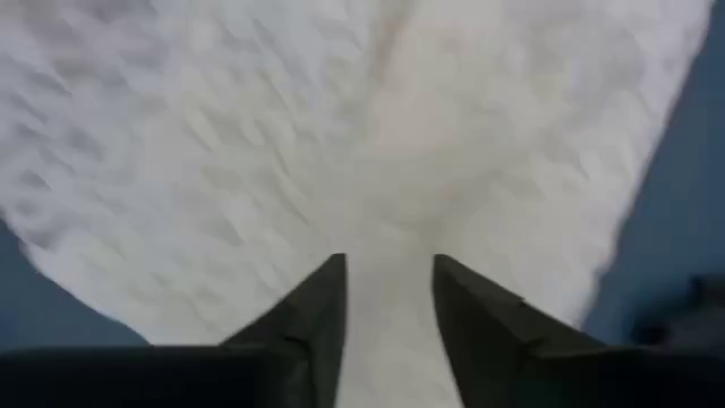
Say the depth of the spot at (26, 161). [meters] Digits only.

0.172

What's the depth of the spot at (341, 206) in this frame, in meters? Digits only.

0.186

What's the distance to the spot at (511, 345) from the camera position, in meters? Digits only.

0.062

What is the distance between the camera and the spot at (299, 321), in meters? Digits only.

0.065

